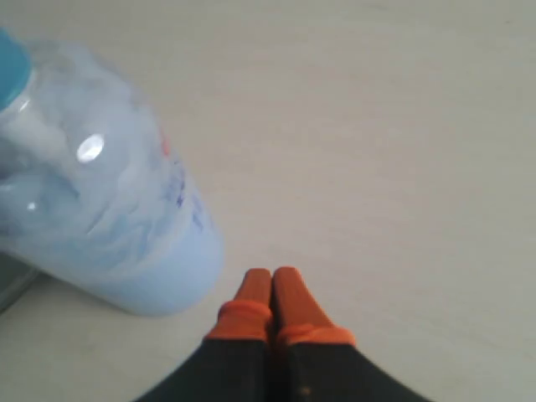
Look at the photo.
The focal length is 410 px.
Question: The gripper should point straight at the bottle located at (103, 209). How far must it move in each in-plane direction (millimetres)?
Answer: left 65 and up 7

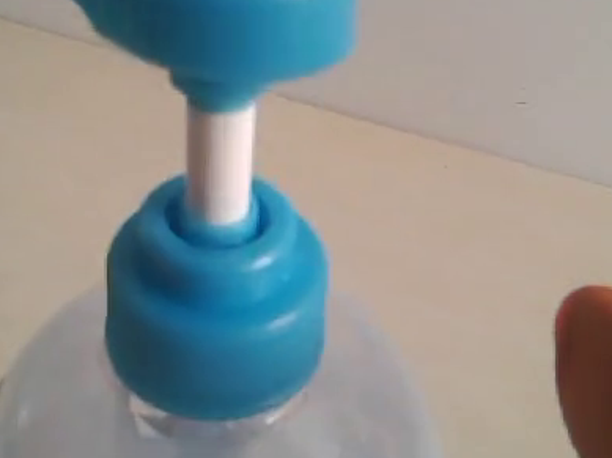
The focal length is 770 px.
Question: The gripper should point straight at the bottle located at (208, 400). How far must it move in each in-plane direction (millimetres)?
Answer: left 7 and down 2

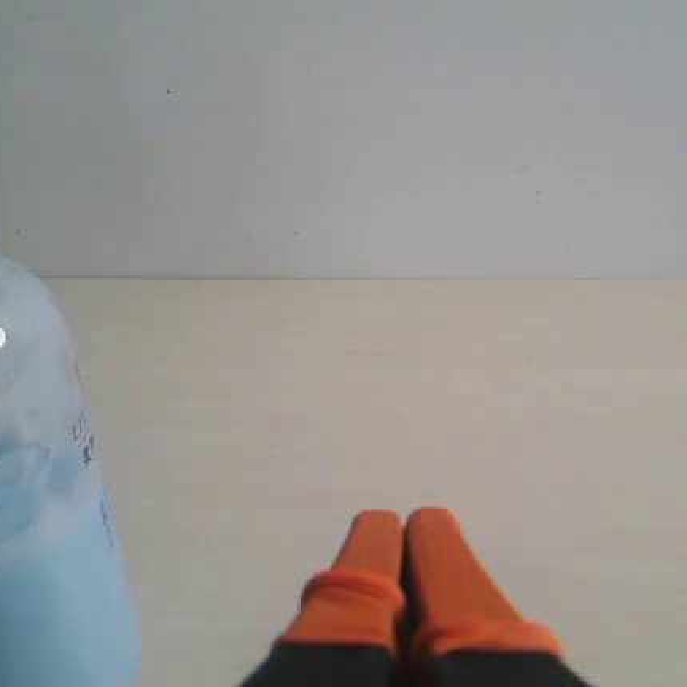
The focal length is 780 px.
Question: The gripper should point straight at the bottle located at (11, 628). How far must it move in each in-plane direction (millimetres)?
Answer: left 134 and down 115

